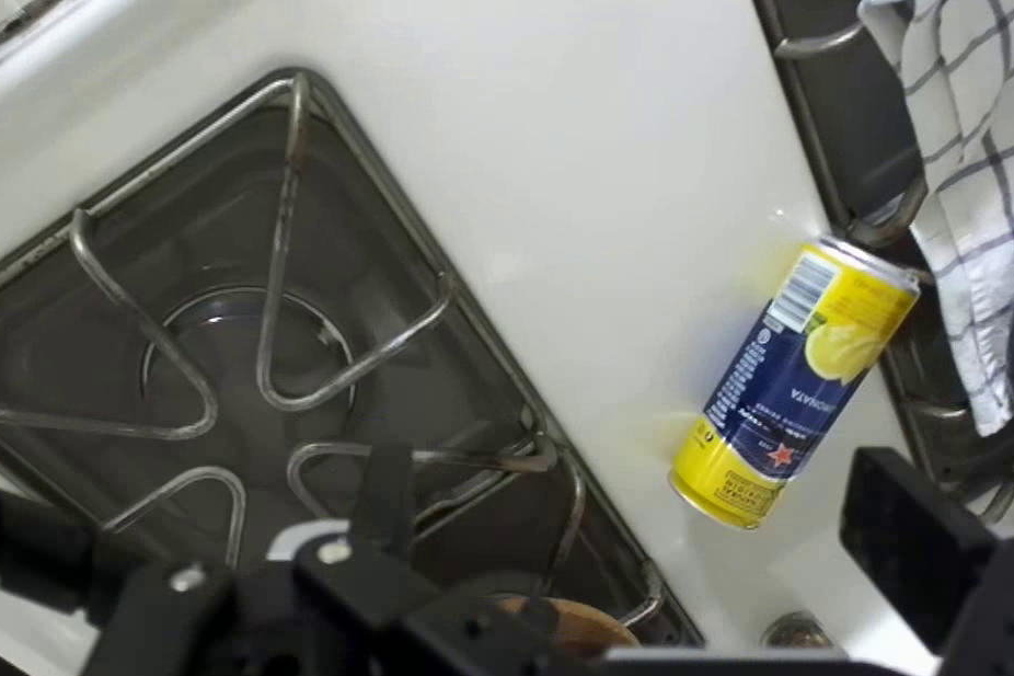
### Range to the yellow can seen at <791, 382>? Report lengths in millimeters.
380 millimeters

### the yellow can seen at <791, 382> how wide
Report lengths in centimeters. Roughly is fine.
6 centimeters

